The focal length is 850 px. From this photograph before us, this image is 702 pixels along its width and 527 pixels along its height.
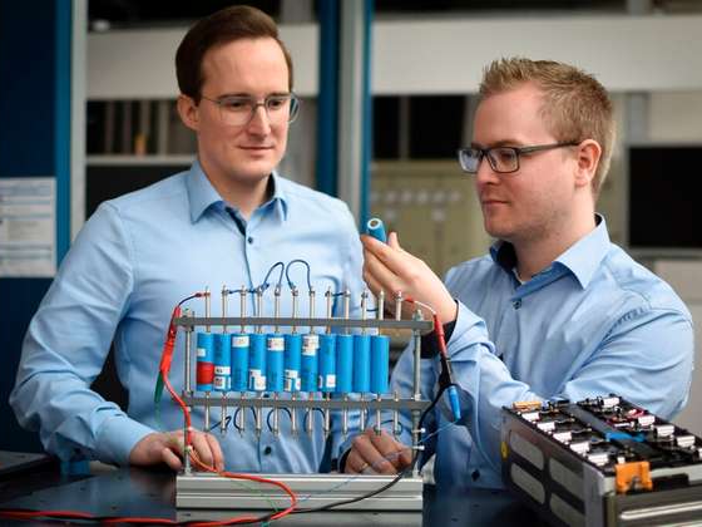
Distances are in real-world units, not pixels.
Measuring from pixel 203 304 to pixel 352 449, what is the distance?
42 cm

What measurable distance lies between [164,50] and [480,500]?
433 centimetres

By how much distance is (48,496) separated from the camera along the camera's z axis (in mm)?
1219

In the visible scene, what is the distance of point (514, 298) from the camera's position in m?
1.60

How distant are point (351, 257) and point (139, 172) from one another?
2409 millimetres

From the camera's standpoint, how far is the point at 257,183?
1737 millimetres

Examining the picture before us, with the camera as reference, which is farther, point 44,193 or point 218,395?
point 44,193

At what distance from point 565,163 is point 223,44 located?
27.3 inches

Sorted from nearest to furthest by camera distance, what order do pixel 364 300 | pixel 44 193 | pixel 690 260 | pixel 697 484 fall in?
pixel 697 484 → pixel 364 300 → pixel 44 193 → pixel 690 260

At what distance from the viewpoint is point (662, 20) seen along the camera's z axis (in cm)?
458

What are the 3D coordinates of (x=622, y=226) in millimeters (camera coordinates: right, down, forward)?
(1350, -184, 4217)

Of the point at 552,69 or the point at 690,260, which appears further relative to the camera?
the point at 690,260

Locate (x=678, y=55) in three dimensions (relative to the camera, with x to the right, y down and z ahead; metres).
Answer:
(1.75, -1.11, 4.53)

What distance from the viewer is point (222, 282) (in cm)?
166

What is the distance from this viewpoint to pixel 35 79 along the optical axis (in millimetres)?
2338

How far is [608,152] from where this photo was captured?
5.40 feet

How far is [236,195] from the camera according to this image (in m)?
1.74

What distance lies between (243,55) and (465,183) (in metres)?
3.48

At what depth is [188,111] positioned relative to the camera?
1758 millimetres

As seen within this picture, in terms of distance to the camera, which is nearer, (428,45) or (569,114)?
(569,114)

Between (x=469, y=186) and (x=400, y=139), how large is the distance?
1.20 meters

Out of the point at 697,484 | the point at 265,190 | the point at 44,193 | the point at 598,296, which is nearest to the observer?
the point at 697,484

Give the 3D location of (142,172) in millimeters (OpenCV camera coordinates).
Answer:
(-975, -425, 3999)
